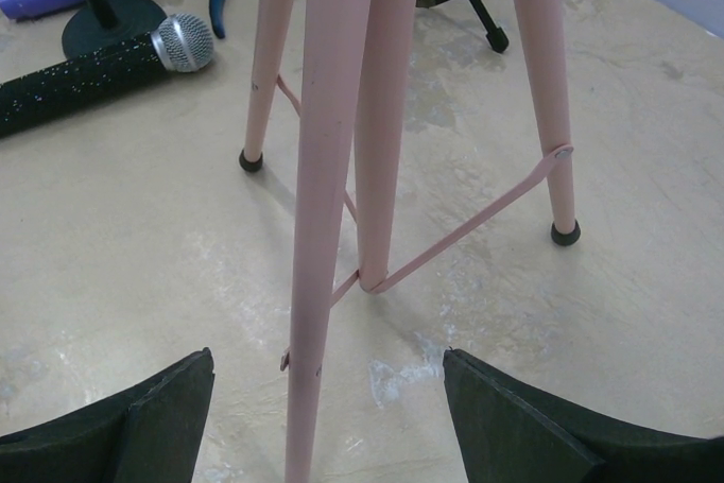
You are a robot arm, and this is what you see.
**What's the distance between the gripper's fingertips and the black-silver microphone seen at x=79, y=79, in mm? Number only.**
396

